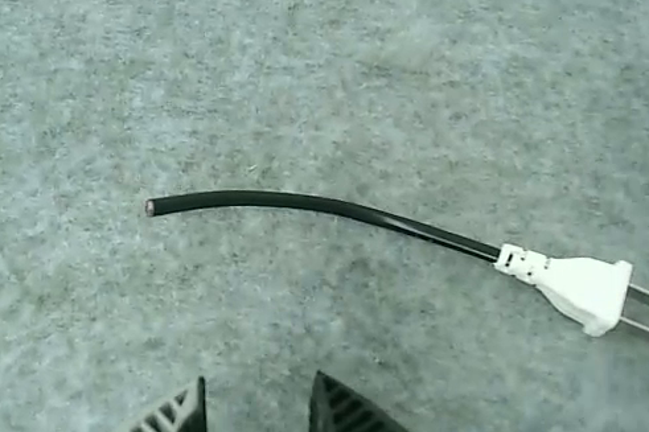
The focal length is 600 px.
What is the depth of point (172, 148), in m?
0.217
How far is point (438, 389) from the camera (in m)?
0.183
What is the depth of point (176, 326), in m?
0.187
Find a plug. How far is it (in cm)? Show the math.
Position in the image: (588, 289)
Edges: (575, 320), (584, 257)
Span in pixels = sqrt((584 - 575)^2 + (320 - 257)^2) = 64 px
Actual span: about 2.0 cm
Distance from the camera = focal length * actual span / span in pixels = 600 * 2.0 / 64 = 18.8 cm
